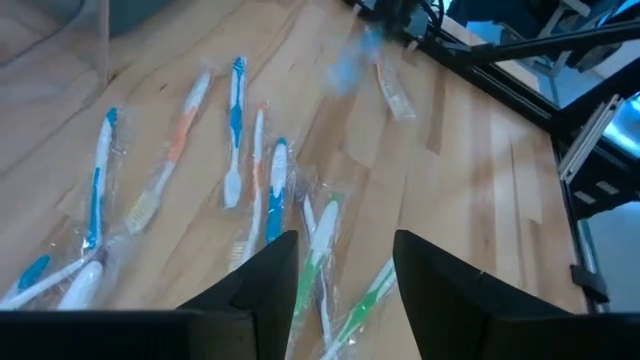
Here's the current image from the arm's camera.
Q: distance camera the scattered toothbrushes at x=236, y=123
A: The depth is 31.0 cm.
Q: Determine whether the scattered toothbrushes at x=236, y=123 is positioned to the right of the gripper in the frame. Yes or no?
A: No.
